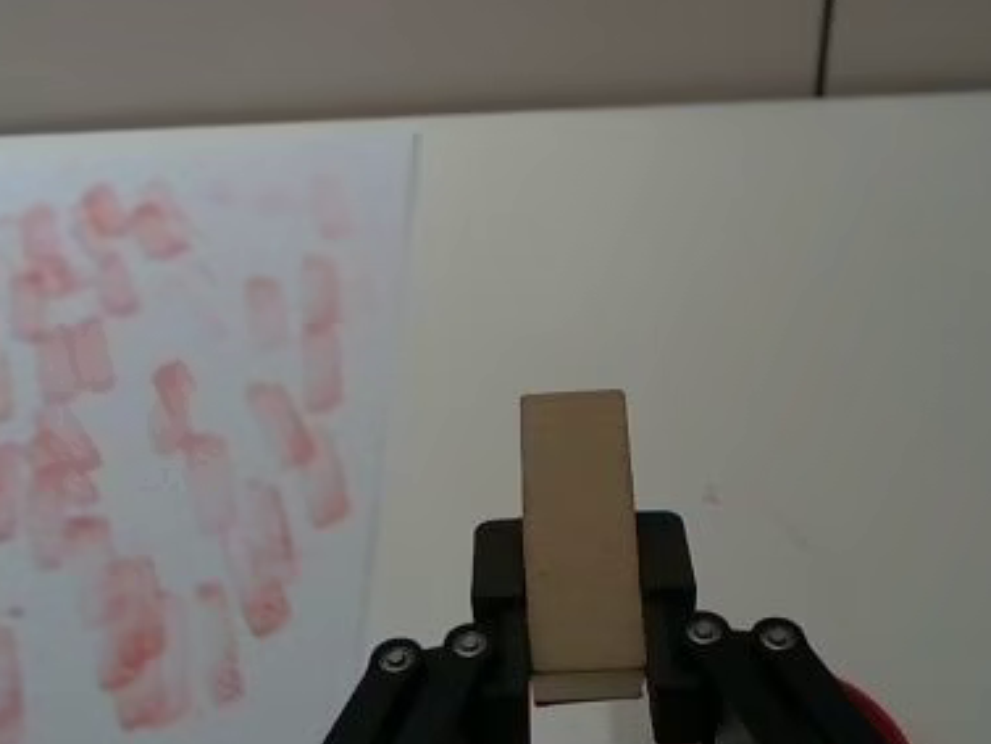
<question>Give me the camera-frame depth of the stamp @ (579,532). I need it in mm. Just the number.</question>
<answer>165</answer>
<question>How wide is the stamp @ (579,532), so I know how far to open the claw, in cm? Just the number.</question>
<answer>1.8</answer>
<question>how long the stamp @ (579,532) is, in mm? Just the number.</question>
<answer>49</answer>
